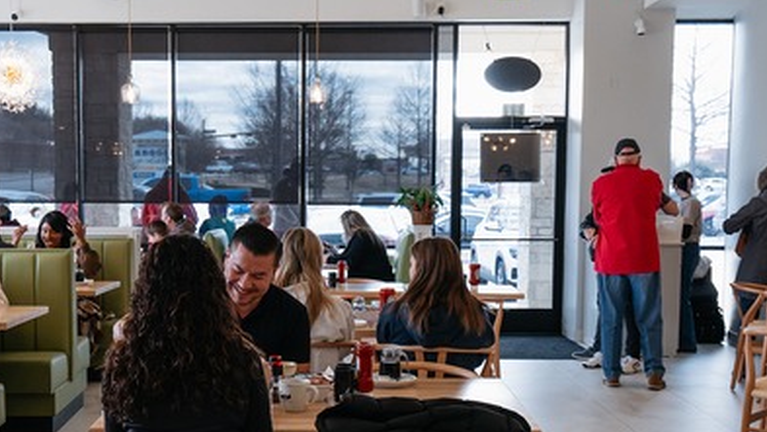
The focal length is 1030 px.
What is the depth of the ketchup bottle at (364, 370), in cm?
336.3
